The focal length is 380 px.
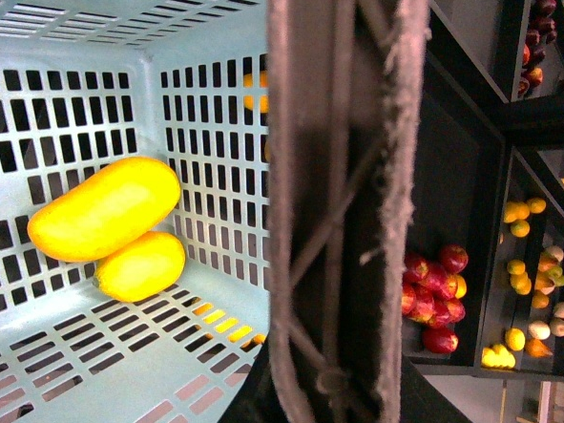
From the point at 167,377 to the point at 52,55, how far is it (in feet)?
0.754

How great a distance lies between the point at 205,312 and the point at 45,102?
0.629ft

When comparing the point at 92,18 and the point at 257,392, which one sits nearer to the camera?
the point at 257,392

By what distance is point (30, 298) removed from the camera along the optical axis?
275 millimetres

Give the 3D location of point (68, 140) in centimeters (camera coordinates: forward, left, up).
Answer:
(27.6, 15.6, 5.1)

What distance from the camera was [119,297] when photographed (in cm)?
29.3

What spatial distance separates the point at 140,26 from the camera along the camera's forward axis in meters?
0.232

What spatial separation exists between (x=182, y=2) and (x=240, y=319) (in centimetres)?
21.8

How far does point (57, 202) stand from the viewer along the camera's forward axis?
0.256 m

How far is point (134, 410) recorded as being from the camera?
21.9 cm

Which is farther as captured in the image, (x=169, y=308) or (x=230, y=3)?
(x=169, y=308)

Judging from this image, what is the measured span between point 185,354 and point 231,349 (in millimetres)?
32

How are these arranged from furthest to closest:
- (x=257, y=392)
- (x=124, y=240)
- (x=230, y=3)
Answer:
(x=124, y=240)
(x=230, y=3)
(x=257, y=392)

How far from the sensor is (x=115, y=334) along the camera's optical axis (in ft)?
0.903

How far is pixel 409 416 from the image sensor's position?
5.7cm

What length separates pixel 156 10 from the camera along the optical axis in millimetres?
204

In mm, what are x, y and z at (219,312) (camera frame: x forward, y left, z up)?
(306, 51, -82)

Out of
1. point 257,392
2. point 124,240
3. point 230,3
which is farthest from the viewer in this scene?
point 124,240

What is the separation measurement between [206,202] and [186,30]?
126mm

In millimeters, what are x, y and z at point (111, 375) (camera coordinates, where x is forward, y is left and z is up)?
(242, 111, -106)

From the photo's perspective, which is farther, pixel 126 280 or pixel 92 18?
pixel 126 280

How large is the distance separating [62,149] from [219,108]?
0.388ft

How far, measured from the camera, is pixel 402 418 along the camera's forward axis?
57mm
